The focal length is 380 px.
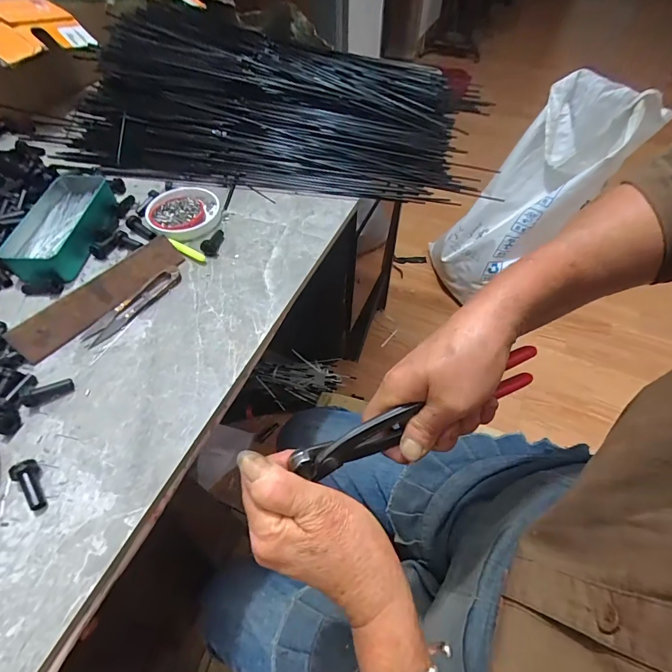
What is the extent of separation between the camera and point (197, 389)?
1.147ft

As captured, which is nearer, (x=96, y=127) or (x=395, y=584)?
(x=395, y=584)

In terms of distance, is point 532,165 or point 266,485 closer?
point 266,485

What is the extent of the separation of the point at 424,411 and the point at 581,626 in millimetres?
133

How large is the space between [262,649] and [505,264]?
1239mm

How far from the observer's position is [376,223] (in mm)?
1486

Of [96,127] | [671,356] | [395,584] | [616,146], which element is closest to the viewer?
[395,584]

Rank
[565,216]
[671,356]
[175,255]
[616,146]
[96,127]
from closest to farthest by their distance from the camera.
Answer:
[175,255], [96,127], [616,146], [565,216], [671,356]

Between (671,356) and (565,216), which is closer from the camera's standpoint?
(565,216)

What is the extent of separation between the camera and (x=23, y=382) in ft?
1.131

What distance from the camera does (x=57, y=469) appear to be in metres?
0.308

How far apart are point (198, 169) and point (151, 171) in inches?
2.61

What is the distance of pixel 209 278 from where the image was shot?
1.427 ft

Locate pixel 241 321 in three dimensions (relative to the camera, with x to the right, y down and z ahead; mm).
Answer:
(-98, -15, 396)

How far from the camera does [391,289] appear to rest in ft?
4.927

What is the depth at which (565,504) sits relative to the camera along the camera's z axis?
8.60 inches

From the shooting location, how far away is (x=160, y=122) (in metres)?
0.569

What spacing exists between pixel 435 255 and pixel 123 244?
132.9 centimetres

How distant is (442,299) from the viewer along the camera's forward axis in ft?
4.874

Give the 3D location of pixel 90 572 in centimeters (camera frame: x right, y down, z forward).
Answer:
(-17.2, 16.5, 26.7)

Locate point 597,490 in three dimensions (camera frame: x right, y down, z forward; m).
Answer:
(0.142, 0.084, 0.206)

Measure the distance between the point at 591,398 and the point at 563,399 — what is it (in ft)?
0.307

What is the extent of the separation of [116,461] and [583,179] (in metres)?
1.322
